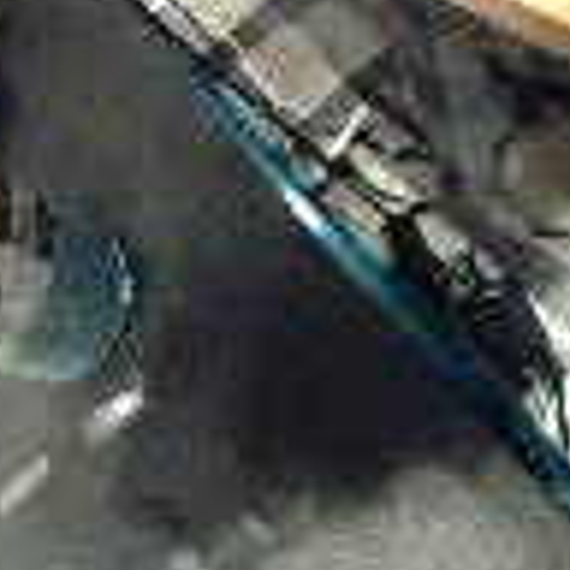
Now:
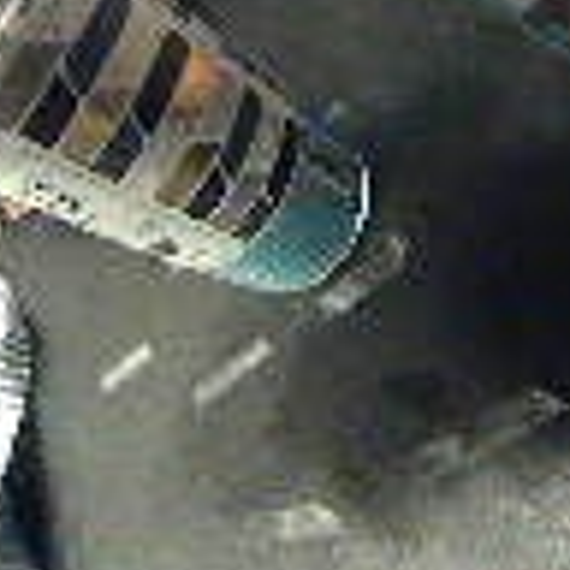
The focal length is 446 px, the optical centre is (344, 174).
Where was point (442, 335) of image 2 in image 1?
[188, 456]
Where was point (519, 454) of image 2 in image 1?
[257, 561]
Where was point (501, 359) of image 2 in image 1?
[236, 479]
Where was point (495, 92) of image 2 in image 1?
[239, 222]
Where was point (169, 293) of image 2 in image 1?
out of view
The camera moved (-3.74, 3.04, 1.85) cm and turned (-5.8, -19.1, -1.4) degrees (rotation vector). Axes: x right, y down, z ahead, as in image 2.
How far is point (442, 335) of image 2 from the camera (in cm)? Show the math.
Same point in image 1: (188, 456)
Lens distortion: too large to triangulate
Depth ≈ 12.9 cm
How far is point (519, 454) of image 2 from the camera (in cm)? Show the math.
Same point in image 1: (257, 561)
Lens distortion: too large to triangulate
Depth ≈ 10.1 cm
